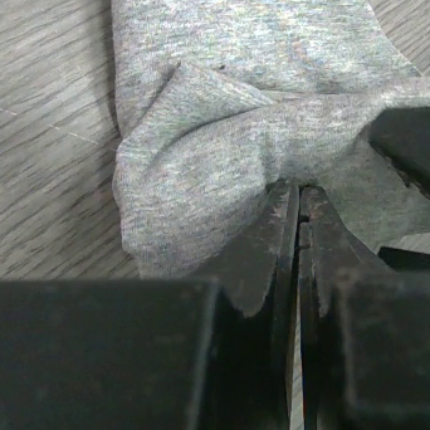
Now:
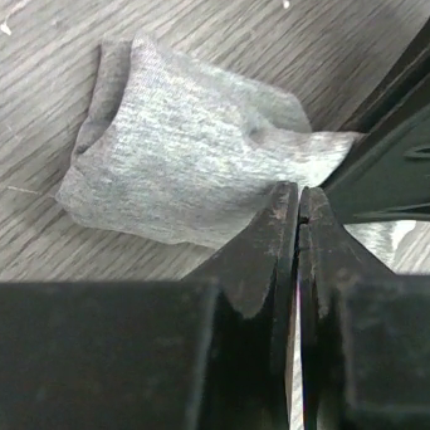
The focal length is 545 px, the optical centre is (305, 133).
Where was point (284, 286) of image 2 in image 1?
on the gripper
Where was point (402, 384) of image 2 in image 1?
on the gripper
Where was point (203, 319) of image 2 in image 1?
on the gripper
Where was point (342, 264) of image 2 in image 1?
on the gripper
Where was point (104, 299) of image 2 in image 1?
on the gripper
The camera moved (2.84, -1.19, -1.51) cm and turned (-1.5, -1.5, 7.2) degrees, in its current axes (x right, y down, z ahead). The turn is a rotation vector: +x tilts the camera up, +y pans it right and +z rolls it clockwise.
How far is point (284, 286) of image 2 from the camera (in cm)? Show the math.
Match in image 1: it moves with the camera, so can't triangulate
Depth ≈ 8.5 cm
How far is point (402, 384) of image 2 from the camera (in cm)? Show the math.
Match in image 1: it moves with the camera, so can't triangulate
Depth ≈ 3.0 cm
